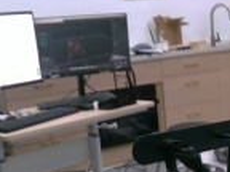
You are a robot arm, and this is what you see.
[request] Next: the stand at (222, 136) or pixel (178, 99), which is closer to the camera?
[reply] the stand at (222, 136)
[request] Relative to the camera, is pixel (83, 156) nearer than pixel (126, 153)?
[reply] yes
[request] What's the depth to pixel (0, 23)? A rough figure will do.
[reply] 1.6 metres
[request] Compared with pixel (159, 123), is pixel (74, 107) closer to the camera?
[reply] yes
[request] Pixel (0, 23) and the stand at (222, 136): distance? A rough figure will do.
[reply] 1.5 metres
[request] How long would a straight line from pixel (112, 78) to pixel (83, 156) be? A rough figure will do.
[reply] 0.8 metres
[request] I want to know how far pixel (112, 78) is from the camera. A rough figure will do.
[reply] 2.6 metres
